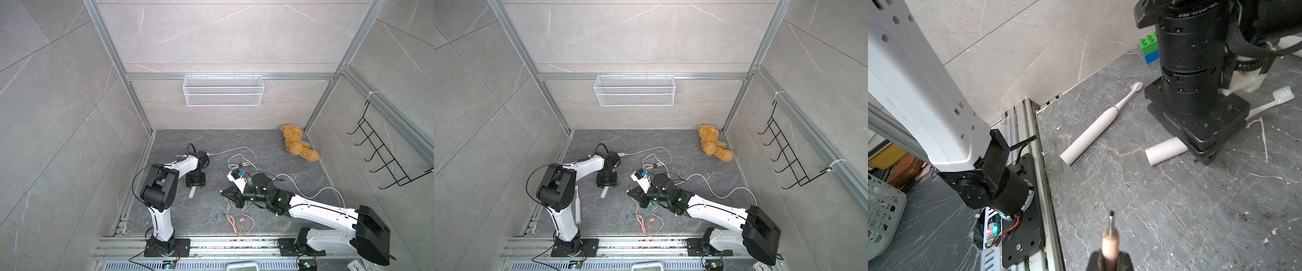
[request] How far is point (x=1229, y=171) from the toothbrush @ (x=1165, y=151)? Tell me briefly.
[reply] Straight line: 8.4 centimetres.
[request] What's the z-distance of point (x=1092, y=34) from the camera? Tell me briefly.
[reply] Close to 59.3 centimetres.
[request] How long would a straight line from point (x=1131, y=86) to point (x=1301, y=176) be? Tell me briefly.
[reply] Around 31.2 centimetres, point to point.
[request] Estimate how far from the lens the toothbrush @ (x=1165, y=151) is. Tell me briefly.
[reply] Estimated at 31.2 centimetres.
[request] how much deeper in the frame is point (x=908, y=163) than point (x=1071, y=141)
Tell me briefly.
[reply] Roughly 20.3 centimetres farther from the camera.
